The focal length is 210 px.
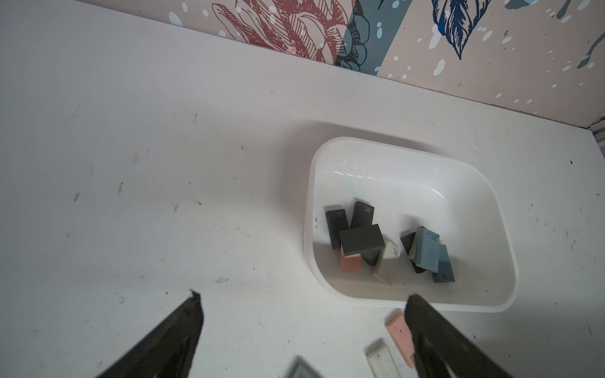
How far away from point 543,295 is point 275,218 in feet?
1.328

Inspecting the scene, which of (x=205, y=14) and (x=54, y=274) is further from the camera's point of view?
(x=205, y=14)

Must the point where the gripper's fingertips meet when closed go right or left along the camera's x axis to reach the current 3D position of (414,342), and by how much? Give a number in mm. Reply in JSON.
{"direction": "right", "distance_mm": 47}

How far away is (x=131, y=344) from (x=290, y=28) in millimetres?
444

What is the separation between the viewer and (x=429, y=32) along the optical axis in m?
0.365

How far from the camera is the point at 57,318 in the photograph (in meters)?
0.192

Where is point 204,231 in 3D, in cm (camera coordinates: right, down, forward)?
(-11.1, 5.0, 24.2)

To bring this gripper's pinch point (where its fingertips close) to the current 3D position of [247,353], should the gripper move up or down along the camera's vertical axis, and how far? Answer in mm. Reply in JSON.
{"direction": "down", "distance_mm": 109}

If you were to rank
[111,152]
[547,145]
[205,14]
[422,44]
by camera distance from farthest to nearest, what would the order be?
[547,145] > [422,44] > [205,14] > [111,152]

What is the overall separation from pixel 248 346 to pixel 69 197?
0.787 ft

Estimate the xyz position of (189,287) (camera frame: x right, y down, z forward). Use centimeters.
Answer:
(-11.6, 10.0, 22.1)

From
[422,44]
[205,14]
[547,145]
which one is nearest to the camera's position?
[205,14]

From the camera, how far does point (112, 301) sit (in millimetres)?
204

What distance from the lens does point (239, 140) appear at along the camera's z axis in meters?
0.289

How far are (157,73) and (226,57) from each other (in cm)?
9.9

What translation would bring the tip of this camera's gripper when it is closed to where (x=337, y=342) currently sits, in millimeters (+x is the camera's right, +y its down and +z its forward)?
(40, 112, 138)

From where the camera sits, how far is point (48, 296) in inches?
7.71

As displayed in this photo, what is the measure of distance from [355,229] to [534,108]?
22.40 inches

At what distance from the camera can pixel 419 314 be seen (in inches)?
3.33

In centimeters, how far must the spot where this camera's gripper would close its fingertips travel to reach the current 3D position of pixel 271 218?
17.1

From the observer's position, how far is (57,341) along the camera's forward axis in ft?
0.614

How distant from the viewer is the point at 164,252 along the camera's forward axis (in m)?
0.227

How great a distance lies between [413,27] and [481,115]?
0.213m

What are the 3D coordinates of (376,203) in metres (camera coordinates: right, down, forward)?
(0.105, 0.024, 0.297)

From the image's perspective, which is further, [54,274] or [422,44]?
[422,44]

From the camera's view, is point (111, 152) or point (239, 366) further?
point (111, 152)

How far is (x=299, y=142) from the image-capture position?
307 millimetres
